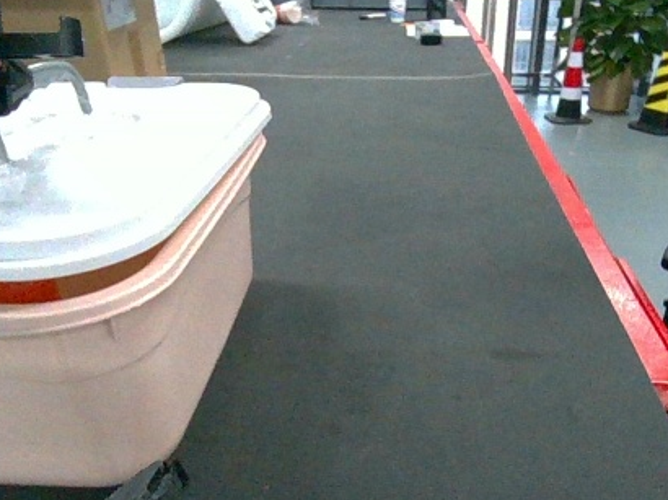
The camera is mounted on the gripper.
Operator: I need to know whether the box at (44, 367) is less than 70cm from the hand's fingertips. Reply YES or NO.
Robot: YES.
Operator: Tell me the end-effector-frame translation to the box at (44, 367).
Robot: 17.4cm left / 10.1cm down / 18.2cm forward.
